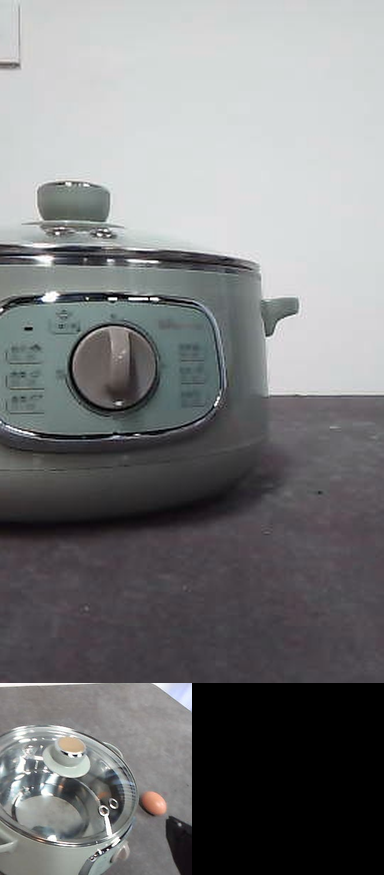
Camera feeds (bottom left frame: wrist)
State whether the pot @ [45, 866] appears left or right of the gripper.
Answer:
Left.
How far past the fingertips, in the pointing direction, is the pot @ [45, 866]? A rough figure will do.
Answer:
16 centimetres.
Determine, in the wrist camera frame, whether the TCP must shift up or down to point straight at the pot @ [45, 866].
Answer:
Down.
